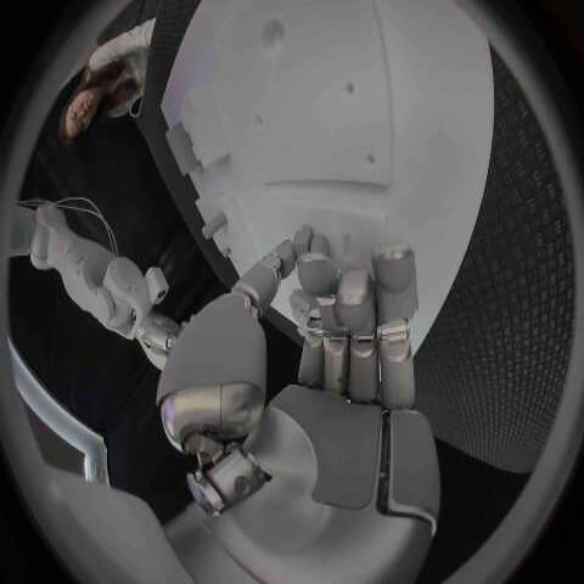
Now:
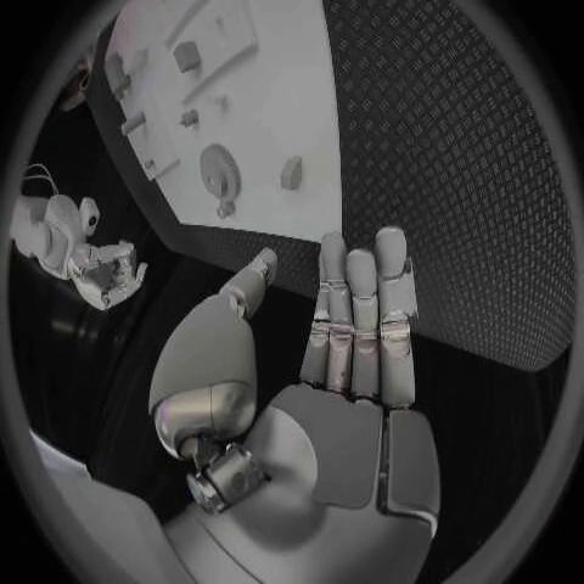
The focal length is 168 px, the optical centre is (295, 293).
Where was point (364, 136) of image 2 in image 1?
[434, 358]
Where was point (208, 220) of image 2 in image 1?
[280, 310]
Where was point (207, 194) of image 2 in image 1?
[287, 301]
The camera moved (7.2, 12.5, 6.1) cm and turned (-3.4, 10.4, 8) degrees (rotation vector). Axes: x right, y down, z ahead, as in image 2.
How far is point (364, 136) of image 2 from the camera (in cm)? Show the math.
Match in image 1: (434, 358)
Lens distortion: too large to triangulate
Depth by eye ≈ 10.3 cm
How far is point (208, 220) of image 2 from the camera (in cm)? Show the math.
Match in image 1: (280, 310)
Lens distortion: too large to triangulate
Depth by eye ≈ 27.8 cm
